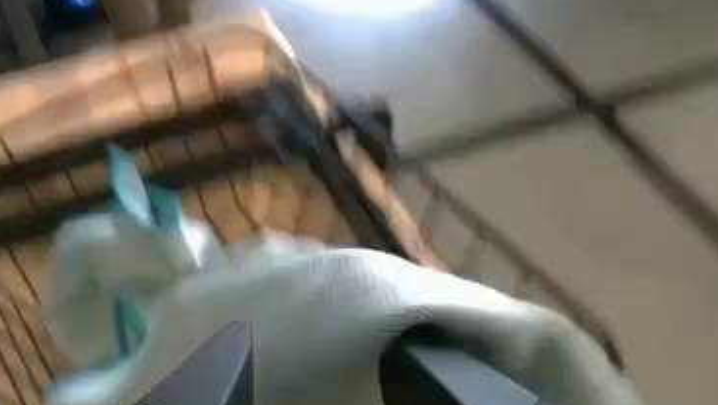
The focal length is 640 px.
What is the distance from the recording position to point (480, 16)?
2192mm

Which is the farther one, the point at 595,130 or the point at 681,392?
the point at 595,130

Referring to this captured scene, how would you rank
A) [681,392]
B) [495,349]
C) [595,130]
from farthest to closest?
[595,130] > [681,392] > [495,349]

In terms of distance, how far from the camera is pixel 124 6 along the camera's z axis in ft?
5.372

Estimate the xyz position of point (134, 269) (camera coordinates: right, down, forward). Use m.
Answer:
(-0.124, 0.036, 0.336)

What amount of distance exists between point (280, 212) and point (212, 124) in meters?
0.099

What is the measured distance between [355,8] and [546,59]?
25.07 inches

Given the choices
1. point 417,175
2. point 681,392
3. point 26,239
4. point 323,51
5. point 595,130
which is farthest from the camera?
point 323,51

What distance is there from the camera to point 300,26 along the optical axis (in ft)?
6.953

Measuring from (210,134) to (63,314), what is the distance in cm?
20.4

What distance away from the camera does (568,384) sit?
10.4 cm

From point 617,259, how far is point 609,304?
0.133 m

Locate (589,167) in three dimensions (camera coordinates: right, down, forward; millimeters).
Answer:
(588, -87, 1745)

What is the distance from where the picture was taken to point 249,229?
45.2 centimetres

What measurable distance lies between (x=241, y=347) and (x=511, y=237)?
5.025ft

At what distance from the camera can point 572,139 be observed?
181.0 cm

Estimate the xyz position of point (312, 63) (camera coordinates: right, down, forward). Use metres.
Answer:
(-0.151, -0.425, 1.996)

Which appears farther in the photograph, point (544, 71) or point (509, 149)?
point (544, 71)

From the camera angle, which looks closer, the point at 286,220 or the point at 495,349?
the point at 495,349

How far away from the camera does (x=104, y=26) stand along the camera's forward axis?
1837 millimetres

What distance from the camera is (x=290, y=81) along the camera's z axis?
0.535 m

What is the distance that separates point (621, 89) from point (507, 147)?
0.434 m

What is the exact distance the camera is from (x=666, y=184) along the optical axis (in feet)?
5.616
